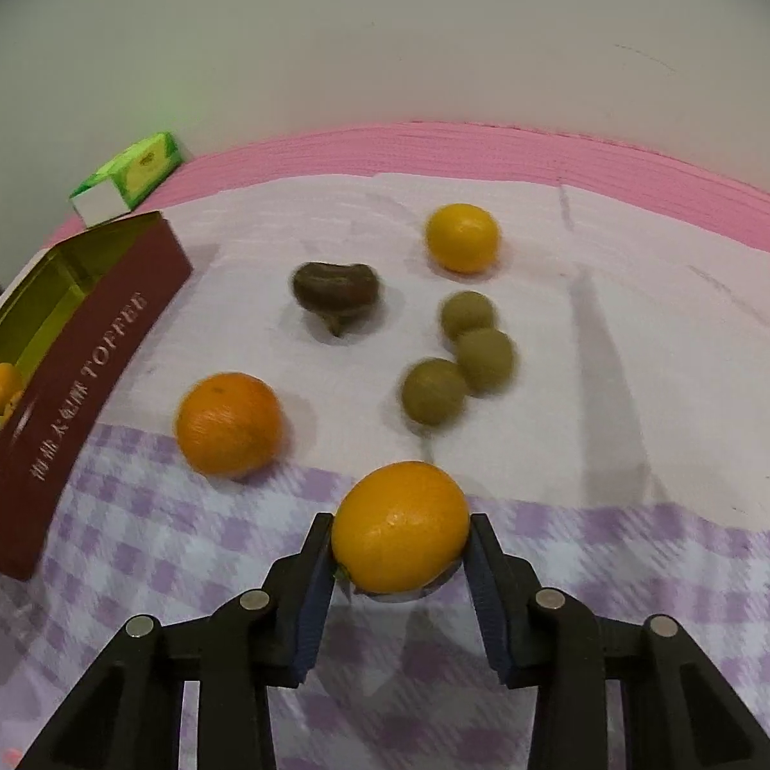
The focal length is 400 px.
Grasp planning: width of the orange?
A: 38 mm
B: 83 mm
A
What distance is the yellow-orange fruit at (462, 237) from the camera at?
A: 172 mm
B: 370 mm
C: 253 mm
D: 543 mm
A
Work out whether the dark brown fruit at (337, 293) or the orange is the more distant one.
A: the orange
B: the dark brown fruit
B
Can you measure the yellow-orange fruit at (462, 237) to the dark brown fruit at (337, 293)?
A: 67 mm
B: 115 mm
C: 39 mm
A
